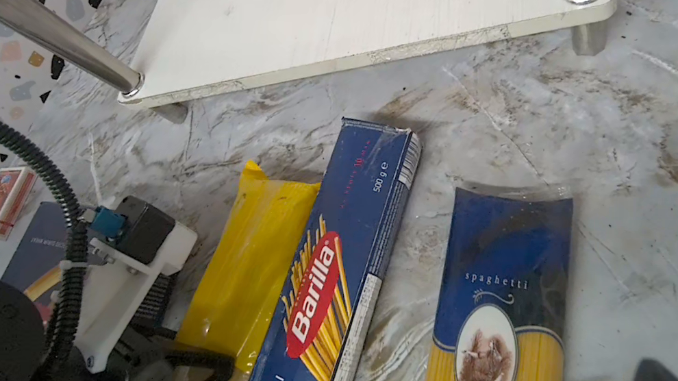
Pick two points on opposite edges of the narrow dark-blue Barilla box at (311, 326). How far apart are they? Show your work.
Physical size ~ 6.9 cm
Edge pixels: (275, 314), (363, 343)
Size in the image = sqrt((363 - 275)**2 + (343 - 314)**2) = 93 px
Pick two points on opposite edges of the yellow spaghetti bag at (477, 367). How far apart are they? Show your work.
Physical size ~ 8.1 cm
Edge pixels: (429, 363), (562, 375)
Size in the image = sqrt((562 - 429)**2 + (375 - 363)**2) = 134 px
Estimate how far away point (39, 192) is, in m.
0.593
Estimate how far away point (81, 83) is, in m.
0.676
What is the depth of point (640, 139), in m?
0.328
